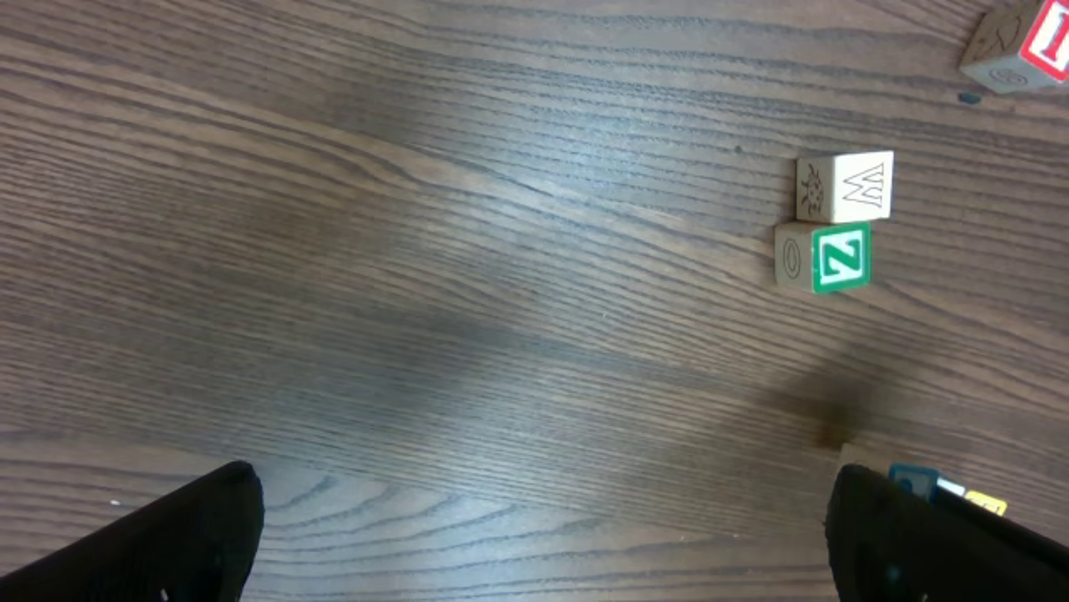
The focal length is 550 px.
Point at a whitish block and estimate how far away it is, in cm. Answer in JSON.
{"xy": [844, 181], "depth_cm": 24.2}
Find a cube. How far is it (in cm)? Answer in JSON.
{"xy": [822, 251], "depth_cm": 24.7}
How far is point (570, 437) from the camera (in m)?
0.281
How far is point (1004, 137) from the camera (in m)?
0.283
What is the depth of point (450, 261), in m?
0.252
